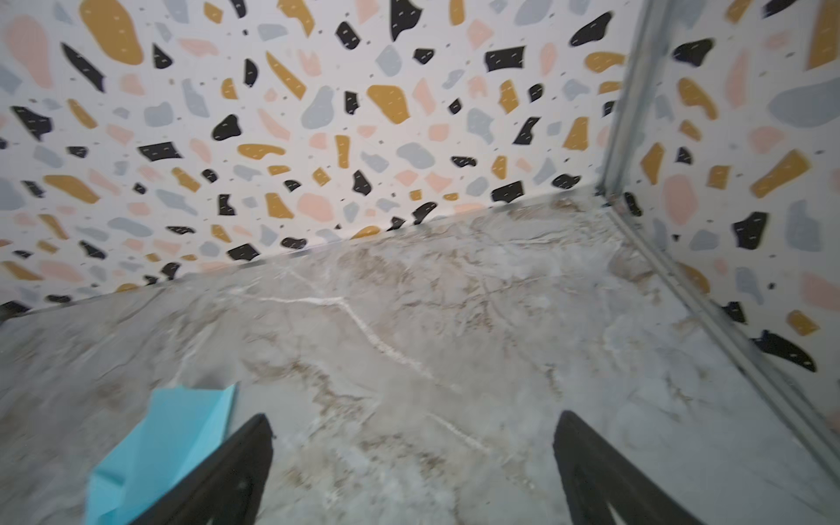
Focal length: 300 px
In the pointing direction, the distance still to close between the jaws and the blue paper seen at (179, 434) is 15 cm.
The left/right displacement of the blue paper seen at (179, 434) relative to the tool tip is 26 cm to the left.
